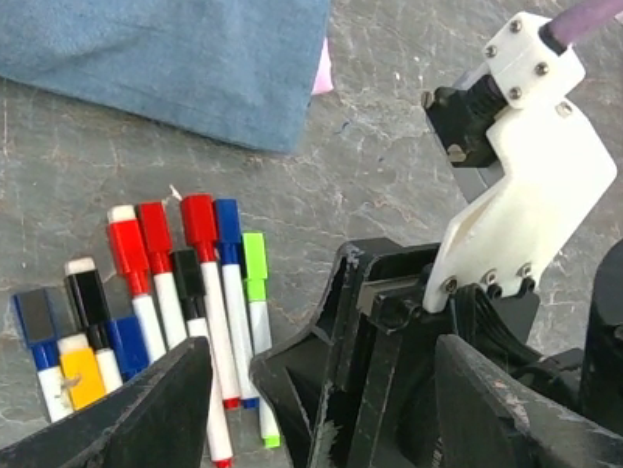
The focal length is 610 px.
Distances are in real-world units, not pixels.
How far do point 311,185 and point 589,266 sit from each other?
261 mm

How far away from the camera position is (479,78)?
0.556 ft

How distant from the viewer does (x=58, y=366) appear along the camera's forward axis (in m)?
0.249

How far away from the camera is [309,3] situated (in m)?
0.324

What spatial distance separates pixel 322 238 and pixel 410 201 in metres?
0.076

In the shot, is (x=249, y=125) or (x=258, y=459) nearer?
(x=258, y=459)

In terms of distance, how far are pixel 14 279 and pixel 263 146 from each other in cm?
13.5

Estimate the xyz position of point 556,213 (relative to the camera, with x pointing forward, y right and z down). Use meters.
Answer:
(0.190, 0.078, -0.006)

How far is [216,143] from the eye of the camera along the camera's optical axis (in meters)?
0.328

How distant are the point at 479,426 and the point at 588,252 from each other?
42.6 cm

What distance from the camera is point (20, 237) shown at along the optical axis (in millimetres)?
265

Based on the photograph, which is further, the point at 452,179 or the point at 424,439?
the point at 452,179

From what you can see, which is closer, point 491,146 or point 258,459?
point 491,146

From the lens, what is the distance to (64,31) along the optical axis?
0.250 m

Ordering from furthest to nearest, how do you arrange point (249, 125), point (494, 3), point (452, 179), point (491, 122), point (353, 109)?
point (494, 3)
point (452, 179)
point (353, 109)
point (249, 125)
point (491, 122)

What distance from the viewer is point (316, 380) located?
0.244 metres

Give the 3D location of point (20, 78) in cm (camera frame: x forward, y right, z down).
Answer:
(25.6, -11.9, -6.3)

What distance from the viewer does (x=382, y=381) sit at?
18.9 centimetres

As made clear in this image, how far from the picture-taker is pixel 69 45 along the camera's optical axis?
0.826 feet

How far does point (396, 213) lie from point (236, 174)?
10.9 centimetres

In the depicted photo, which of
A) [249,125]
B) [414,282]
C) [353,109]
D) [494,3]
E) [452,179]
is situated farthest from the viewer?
[494,3]

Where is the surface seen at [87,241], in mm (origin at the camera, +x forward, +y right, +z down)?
(279, -101, 4)

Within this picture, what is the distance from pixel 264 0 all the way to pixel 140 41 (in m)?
0.070
